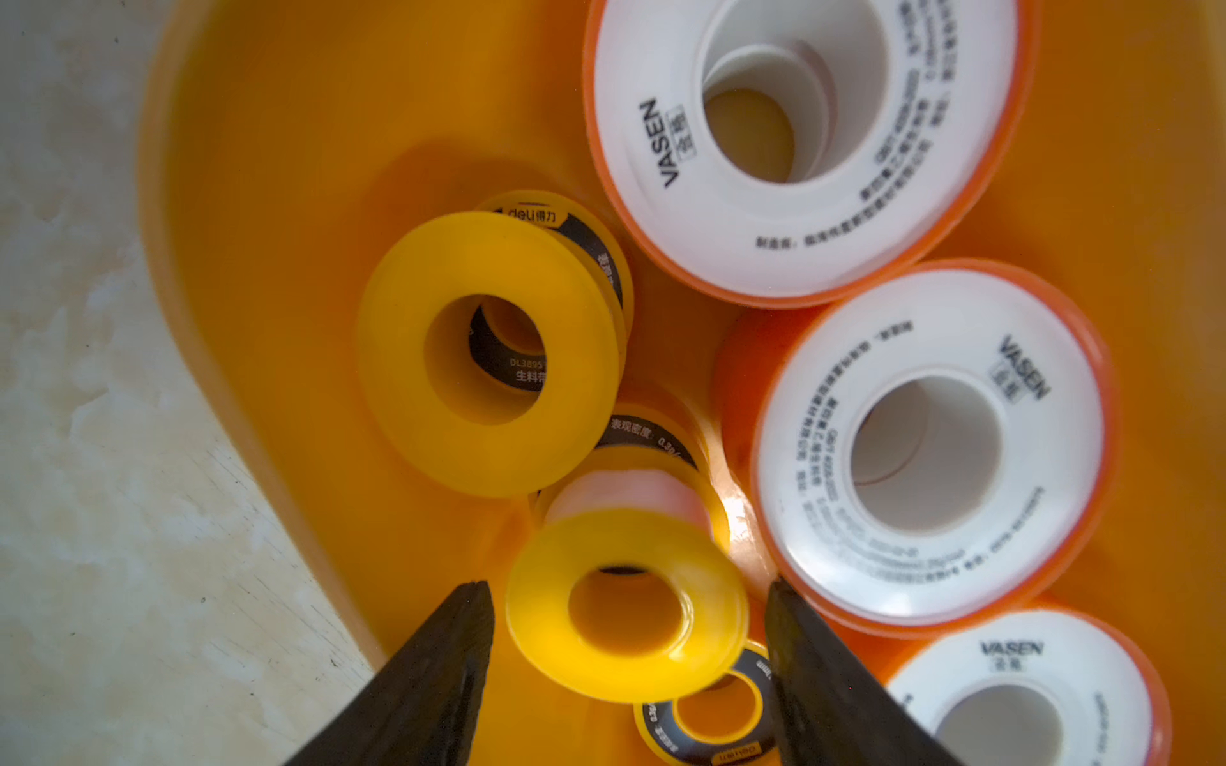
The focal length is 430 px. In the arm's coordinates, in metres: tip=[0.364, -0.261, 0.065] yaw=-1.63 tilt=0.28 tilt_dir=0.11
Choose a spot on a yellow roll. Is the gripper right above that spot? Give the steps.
Yellow roll: at (624, 547)
Spot straight below the gripper: (617, 612)
Offset right in the picture ≈ 0.001 m
Offset up in the picture ≈ 0.018 m
Picture right, in the arm's axes = (cos(yaw), sin(yaw)) = (cos(-1.63), sin(-1.63)) = (-0.059, -0.998)
Picture up, in the arm's axes = (-sin(yaw), cos(yaw)) = (0.998, -0.059)
Move = offset right · picture right + offset up · picture up = 0.001 · (-0.059, -0.998) + 0.018 · (0.998, -0.059) = (0.018, -0.002) m
Target = tip + move = (0.364, -0.261) + (0.018, -0.002) = (0.382, -0.263) m
Distance to move = √(0.018² + (-0.002)²) = 0.018 m
Lined up (within 0.02 m)? 0.018 < 0.02, so yes
